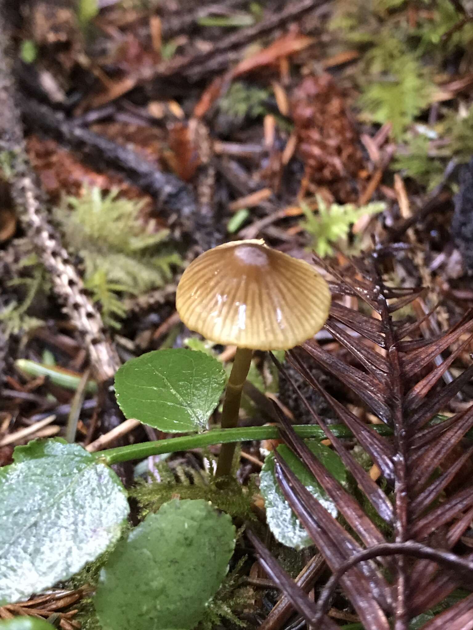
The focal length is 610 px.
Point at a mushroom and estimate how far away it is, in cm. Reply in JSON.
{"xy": [250, 310], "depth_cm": 7.7}
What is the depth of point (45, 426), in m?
0.114
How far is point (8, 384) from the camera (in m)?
0.122
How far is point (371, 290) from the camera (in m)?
0.096
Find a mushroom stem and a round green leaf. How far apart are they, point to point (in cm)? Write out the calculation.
Mushroom stem: pixel (232, 405), depth ≈ 9.1 cm
Round green leaf: pixel (170, 388), depth ≈ 8.8 cm
Difference in the image plane ≈ 1.0 cm
Depth difference = 9.1 − 8.8 = 0.3 cm
Total distance = √(difference in the image plane² + depth difference²) = √(1.0² + 0.3²) = 1.0 cm
